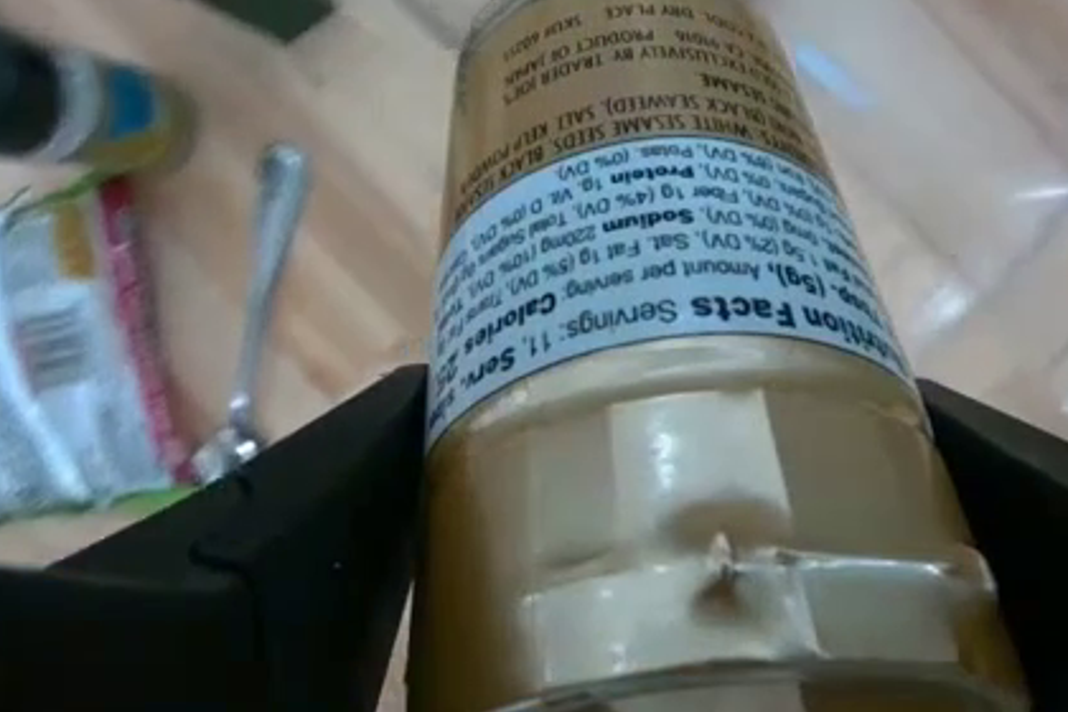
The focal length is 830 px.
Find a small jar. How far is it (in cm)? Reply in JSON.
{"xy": [1, 97], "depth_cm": 25.0}
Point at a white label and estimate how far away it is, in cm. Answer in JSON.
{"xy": [675, 237], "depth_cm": 8.6}
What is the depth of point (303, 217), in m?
0.353
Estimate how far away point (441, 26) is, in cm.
34.5
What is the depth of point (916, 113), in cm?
33.4
